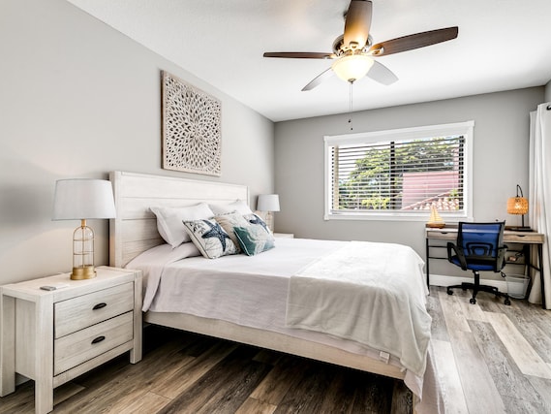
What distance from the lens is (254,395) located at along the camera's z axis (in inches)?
67.2

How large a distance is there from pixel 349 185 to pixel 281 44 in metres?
2.58

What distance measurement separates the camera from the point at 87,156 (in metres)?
2.22

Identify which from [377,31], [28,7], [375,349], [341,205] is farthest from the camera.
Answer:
[341,205]

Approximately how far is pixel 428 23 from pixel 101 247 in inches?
122

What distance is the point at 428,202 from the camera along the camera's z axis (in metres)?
4.16

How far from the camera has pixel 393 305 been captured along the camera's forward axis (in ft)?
4.84

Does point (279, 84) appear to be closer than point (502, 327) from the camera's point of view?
No

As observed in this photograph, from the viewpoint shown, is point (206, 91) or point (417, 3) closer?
point (417, 3)

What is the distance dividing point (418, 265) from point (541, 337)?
3.75ft

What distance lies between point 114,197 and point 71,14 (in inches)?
52.5

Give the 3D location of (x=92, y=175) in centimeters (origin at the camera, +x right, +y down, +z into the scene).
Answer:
(-140, -24, 225)

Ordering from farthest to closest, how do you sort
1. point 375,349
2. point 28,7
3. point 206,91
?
point 206,91, point 28,7, point 375,349

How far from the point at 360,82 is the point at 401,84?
50 cm

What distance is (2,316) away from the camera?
1.68 meters

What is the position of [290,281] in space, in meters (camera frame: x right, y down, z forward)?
(0.09, 0.44, 1.75)

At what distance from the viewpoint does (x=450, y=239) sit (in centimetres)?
382

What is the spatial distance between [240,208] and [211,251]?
1.12 metres

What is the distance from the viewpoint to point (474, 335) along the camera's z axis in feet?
8.10

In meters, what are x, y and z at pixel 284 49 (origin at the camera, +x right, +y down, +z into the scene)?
(0.08, -1.44, 2.71)

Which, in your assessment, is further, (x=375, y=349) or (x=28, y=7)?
(x=28, y=7)

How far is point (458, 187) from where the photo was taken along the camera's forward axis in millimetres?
4004

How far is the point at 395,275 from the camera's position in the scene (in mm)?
1742
